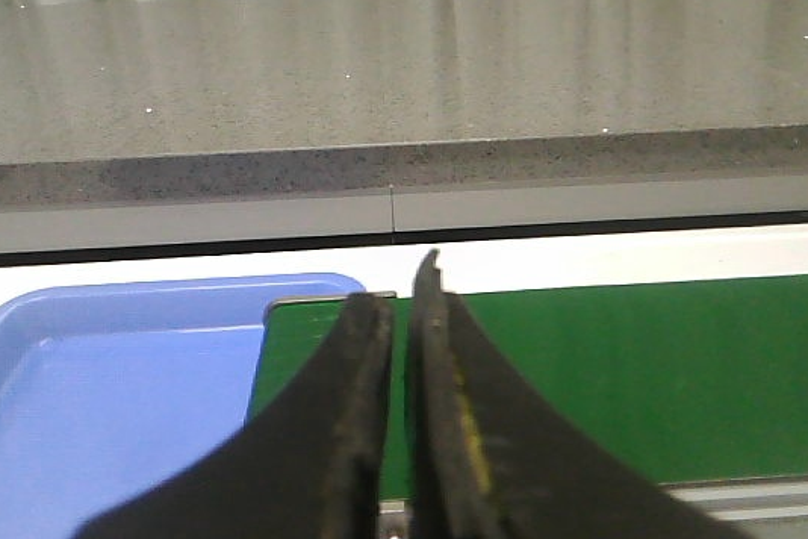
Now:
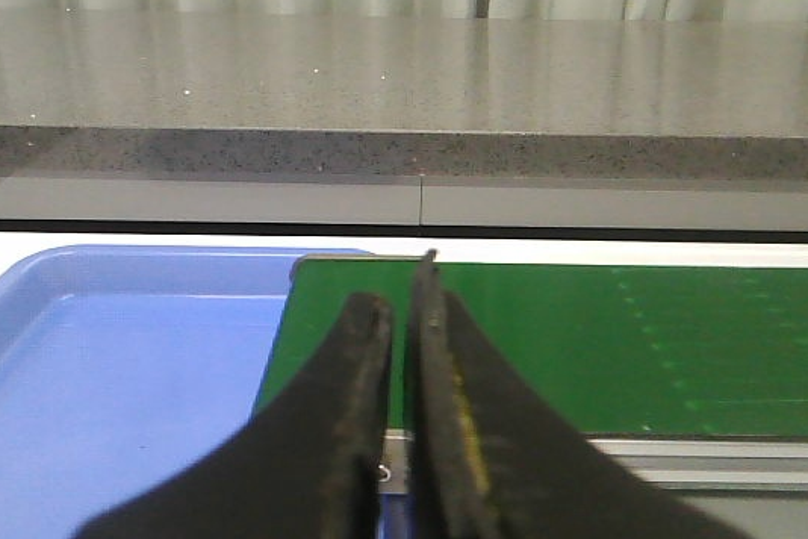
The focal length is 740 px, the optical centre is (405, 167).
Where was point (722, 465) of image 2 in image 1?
hidden
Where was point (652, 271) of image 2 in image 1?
[617, 294]
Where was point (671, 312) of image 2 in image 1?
[634, 342]
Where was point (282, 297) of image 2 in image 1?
[259, 330]
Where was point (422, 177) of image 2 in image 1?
[392, 188]
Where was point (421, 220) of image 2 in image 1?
[394, 227]
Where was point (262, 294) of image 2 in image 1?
[240, 325]
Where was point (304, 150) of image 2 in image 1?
[272, 170]
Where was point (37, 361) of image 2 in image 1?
[20, 416]
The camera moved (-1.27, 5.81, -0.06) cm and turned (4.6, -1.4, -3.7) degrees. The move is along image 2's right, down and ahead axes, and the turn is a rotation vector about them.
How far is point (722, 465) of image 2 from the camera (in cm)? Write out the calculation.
In image 1: hidden, so can't triangulate
Depth by eye ~ 30.2 cm
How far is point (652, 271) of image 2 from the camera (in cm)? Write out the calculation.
In image 1: (617, 294)
Lens distortion: small
With the camera's turn undone = (617, 294) rotated by (-4.6, 1.4, 3.7) degrees = (630, 372)
Shift in y = 372 - 271 = 101 px
Pixels from centre = 372 - 167 = 205 px
Depth = (focal length * move down - pixels from centre * move ahead) / shift = (740 * 5.81 - 205 * (-0.06)) / 101 = (4299.4 - (-12.3)) / 101 = 4311.7 / 101 = 42.7 cm
